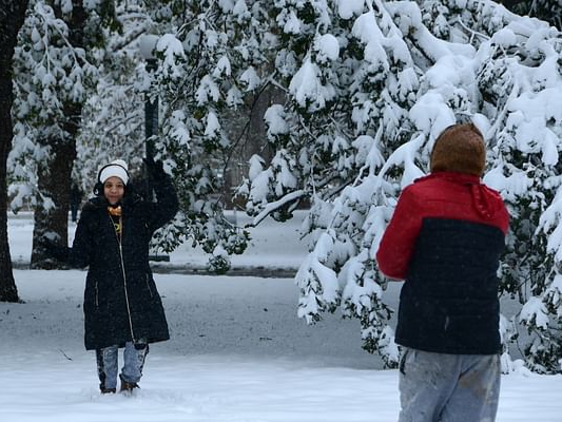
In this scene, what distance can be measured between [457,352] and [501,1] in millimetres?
17694

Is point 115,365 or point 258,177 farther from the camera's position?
point 258,177

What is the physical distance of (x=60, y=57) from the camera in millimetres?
32583

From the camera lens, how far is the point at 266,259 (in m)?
53.3

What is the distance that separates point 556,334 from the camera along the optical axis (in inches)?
690

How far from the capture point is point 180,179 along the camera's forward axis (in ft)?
71.3

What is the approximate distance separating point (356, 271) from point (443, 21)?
3.01 metres

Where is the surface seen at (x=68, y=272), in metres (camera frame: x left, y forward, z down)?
(4.08, 40.37, 1.18)

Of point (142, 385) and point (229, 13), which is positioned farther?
point (229, 13)

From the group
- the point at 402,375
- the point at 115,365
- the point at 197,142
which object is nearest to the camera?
the point at 402,375

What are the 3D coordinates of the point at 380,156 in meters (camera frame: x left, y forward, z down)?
(-0.82, 17.49, -0.45)

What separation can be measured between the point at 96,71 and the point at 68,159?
7.41 m

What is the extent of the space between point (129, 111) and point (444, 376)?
5829 cm

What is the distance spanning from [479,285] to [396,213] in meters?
0.41

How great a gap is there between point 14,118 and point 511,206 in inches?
766

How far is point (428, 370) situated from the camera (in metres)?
7.81

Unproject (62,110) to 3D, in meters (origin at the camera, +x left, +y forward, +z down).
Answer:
(3.84, 37.07, -1.77)

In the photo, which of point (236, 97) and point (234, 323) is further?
point (234, 323)

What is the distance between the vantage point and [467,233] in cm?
776

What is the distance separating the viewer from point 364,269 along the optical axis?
55.9 ft

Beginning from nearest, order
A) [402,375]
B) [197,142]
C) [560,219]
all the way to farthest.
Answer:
[402,375], [560,219], [197,142]

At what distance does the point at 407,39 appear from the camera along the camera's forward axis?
60.0 ft

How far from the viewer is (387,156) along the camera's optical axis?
60.0 ft
